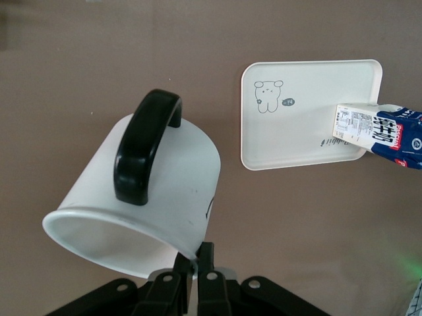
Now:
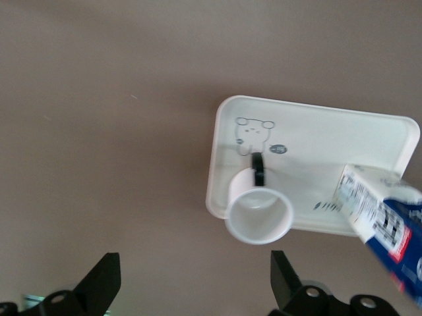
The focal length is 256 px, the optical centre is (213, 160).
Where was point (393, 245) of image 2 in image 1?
[391, 140]
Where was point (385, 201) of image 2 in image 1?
[378, 114]
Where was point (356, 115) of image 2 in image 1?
[338, 64]
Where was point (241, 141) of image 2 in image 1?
[260, 101]
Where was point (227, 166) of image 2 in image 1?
[252, 124]
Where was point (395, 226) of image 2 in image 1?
[389, 129]
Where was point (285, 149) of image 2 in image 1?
[293, 101]
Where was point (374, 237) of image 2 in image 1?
[375, 143]
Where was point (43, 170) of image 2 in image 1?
hidden
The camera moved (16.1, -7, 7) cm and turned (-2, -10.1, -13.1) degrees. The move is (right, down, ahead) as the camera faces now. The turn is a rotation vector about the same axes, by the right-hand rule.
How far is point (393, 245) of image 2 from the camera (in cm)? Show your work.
In image 1: (391, 140)
Lens distortion: small
Without the rotation = (391, 140) rotated by (2, 10.1, 13.1) degrees = (469, 180)
Disparity in x = 469 - 393 = 76 px
Pixels from centre = 469 - 213 = 256 px
Depth = (focal length · move right - pixels from centre · move ahead) / disparity = (256 · 16.1 - 256 · 7) / 76 = (4121.6 - 1792) / 76 = 2329.6 / 76 = 30.7 cm
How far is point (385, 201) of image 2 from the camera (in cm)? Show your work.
In image 1: (378, 114)
Lens distortion: small
Without the rotation = (378, 114) rotated by (2, 10.1, 13.1) degrees = (460, 148)
Disparity in x = 460 - 385 = 75 px
Pixels from centre = 460 - 213 = 247 px
Depth = (focal length · move right - pixels from centre · move ahead) / disparity = (256 · 16.1 - 247 · 7) / 75 = (4121.6 - 1729) / 75 = 2392.6 / 75 = 31.9 cm
